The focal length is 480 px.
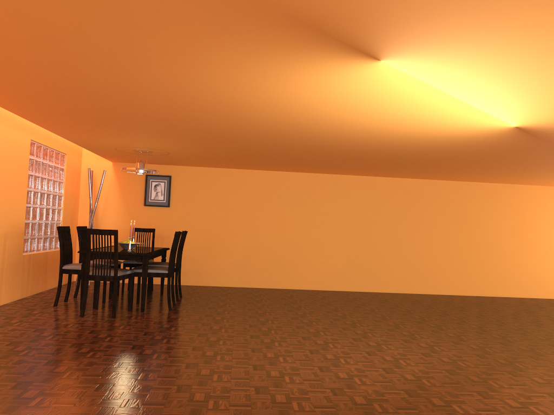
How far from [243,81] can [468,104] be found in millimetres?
1412

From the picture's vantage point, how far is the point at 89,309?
15.4ft

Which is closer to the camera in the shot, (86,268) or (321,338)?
(321,338)

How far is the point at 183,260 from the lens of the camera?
6.89 m

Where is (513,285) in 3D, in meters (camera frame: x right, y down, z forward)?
(3.58, 1.17, 7.25)

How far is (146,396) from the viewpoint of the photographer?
2.43m

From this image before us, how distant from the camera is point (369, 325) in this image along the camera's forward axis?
4553mm

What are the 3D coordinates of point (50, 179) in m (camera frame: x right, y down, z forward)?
(-2.73, -0.34, 5.78)

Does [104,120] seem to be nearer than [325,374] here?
No

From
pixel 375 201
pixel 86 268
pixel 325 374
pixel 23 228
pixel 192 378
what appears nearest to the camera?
pixel 192 378

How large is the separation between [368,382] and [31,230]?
4.18 m

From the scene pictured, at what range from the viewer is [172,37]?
2.13m

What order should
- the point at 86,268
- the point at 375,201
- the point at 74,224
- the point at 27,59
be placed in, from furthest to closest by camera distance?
the point at 375,201
the point at 74,224
the point at 86,268
the point at 27,59

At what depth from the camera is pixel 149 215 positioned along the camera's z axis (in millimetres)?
6881

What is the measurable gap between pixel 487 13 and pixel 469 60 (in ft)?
1.64

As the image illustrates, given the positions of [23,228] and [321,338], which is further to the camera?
[23,228]

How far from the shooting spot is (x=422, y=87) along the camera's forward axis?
2701 millimetres

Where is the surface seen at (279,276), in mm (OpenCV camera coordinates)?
(35, 1013, 6989)

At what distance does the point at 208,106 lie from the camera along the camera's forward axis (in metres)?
3.35

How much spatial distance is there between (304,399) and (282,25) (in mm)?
1833

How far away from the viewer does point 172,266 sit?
5053mm

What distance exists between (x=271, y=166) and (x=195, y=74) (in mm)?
3912

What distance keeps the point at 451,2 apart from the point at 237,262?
5594 mm
